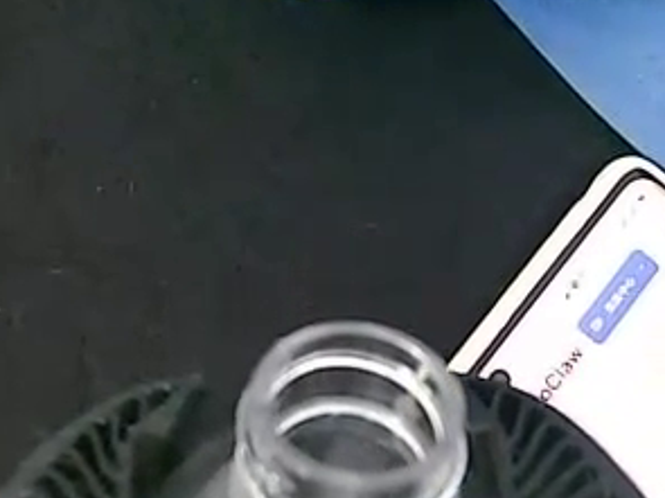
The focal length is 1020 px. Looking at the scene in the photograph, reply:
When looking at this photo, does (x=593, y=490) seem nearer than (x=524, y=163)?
Yes

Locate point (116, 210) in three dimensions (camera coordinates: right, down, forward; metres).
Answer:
(-0.049, -0.009, 0.236)

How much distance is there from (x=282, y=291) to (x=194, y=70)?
56mm

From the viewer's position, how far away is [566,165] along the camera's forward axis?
24.2 cm

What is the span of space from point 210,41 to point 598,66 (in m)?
0.091

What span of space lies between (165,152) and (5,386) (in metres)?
0.063

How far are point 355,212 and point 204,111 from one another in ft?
0.140

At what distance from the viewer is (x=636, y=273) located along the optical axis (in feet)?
0.770

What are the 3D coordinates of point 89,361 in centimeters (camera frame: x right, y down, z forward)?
(-5.4, 2.5, 23.0)

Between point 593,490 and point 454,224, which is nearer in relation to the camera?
point 593,490

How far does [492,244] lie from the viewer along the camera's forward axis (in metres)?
0.239

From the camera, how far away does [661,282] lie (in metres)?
0.235

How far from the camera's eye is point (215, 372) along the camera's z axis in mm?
231

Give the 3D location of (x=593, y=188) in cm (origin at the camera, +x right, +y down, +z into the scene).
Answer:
(6.2, -1.4, 24.0)

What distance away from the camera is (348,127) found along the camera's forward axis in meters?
0.242

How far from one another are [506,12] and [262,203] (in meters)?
0.076

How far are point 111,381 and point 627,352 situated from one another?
117 mm

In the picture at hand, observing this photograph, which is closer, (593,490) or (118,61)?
(593,490)

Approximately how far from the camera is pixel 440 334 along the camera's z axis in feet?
0.770

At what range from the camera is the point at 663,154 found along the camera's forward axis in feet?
0.786

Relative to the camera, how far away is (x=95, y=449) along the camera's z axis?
11.3 cm
